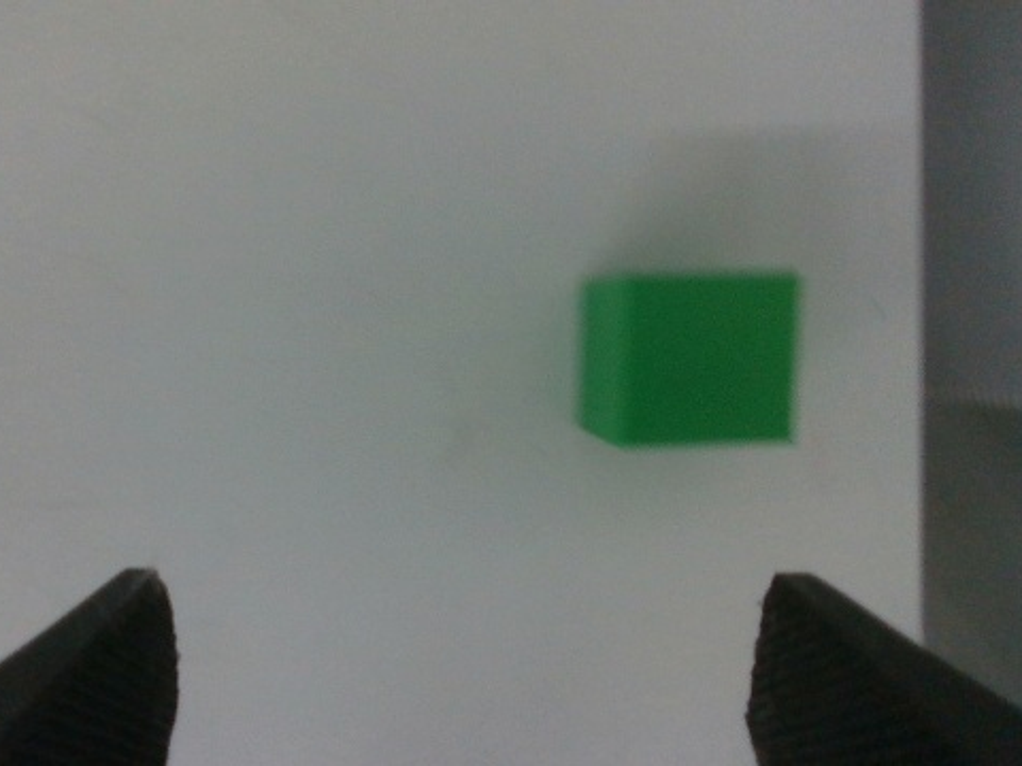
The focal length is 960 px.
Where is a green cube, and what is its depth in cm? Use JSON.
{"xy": [690, 332], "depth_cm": 26.2}
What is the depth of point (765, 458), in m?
0.316
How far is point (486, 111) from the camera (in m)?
0.304
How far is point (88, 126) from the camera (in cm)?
29.5
